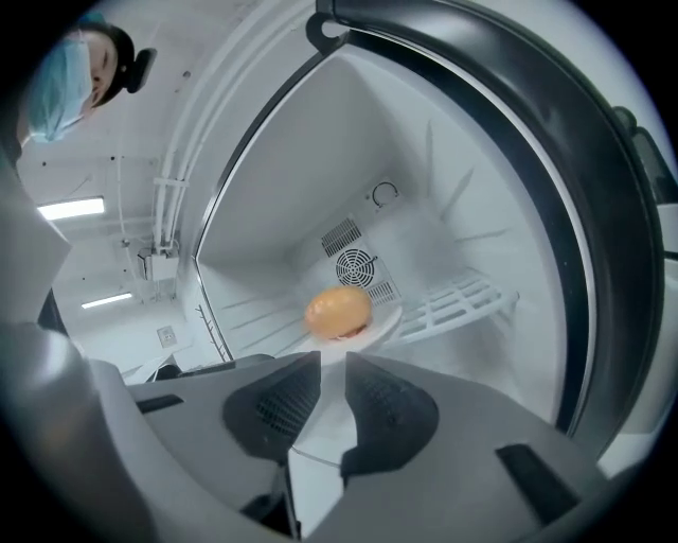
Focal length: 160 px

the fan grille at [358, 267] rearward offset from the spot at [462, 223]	181 millimeters.
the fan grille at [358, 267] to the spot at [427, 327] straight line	202 millimeters.
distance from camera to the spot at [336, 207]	313 millimeters.
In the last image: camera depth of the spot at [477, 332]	217 millimeters.
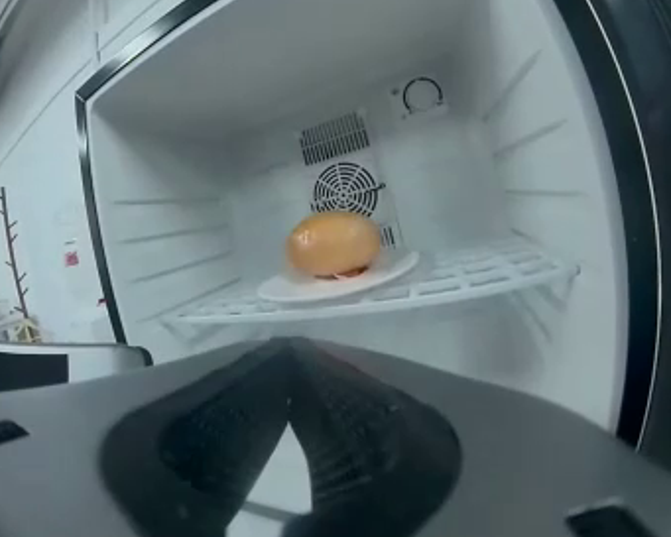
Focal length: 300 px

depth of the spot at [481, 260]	253 millimeters.
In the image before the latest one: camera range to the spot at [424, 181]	172 millimeters.
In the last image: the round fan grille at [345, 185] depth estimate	359 millimeters.
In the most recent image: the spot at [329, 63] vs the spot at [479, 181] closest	The spot at [329, 63].
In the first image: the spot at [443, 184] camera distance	121 millimeters.
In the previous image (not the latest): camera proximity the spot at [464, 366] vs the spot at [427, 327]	The spot at [427, 327].
